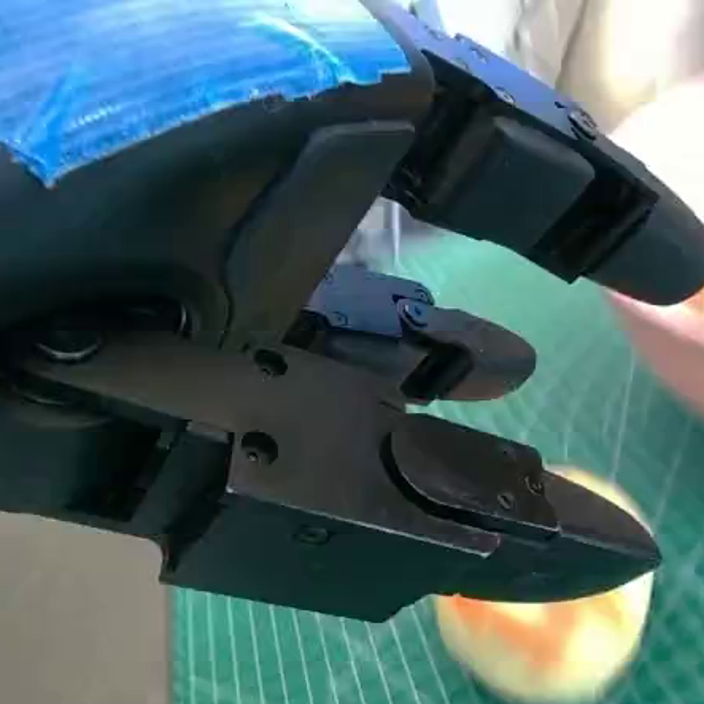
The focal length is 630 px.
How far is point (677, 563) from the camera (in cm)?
22.4
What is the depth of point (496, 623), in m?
0.190
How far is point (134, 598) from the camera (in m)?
0.301
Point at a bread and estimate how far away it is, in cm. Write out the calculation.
Position in the image: (555, 655)
Opposite edges: (453, 657), (640, 636)
Span in pixels = √((640 - 453)² + (657 - 636)²) = 188 px
True span ≈ 6.0 cm
Distance from the camera = focal length · true span / span in pixels = 630 · 6.0 / 188 = 20.1 cm
